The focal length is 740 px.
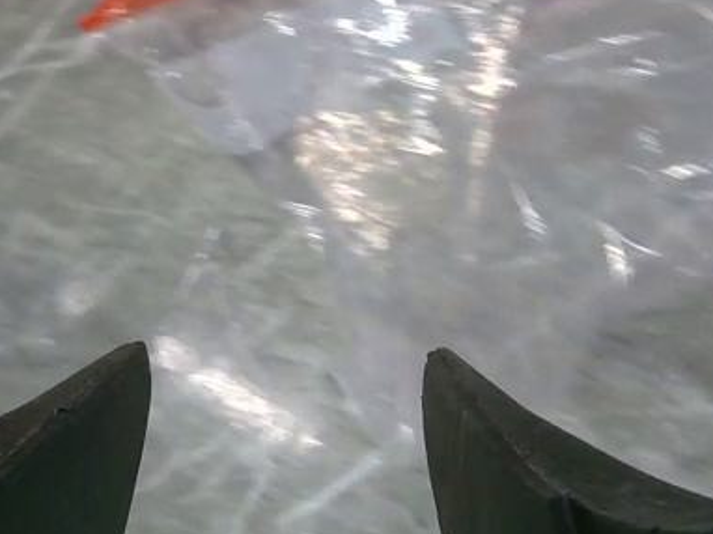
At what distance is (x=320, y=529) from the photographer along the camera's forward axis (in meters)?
0.337

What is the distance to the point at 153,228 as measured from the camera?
1.189 feet

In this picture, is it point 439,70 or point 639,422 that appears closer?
point 639,422

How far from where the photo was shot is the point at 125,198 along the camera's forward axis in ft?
1.202

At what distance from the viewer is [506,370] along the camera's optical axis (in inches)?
12.83

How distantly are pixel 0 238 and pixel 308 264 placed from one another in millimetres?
171

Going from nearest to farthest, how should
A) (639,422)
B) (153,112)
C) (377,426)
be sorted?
(639,422), (377,426), (153,112)

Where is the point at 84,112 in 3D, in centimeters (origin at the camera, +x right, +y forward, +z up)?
(-14.2, 37.4, 8.0)

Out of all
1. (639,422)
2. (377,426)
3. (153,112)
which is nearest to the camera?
(639,422)

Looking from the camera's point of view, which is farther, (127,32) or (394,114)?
(127,32)

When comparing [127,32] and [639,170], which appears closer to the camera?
[639,170]

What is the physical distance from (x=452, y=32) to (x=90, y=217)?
0.200 m

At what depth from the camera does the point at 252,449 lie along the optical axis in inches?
13.61

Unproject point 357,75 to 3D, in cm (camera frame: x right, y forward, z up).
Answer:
(0.0, 34.7, 9.0)

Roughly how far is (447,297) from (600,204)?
0.251 ft

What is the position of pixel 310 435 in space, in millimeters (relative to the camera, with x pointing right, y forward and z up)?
(-22, 341, -79)

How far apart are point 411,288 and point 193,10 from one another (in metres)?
0.178

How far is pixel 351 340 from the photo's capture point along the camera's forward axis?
34.0cm

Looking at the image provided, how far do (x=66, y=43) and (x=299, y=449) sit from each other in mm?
242

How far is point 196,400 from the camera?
1.156 ft

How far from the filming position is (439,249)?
335mm

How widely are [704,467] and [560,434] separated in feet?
0.805

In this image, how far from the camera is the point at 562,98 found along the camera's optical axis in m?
0.329
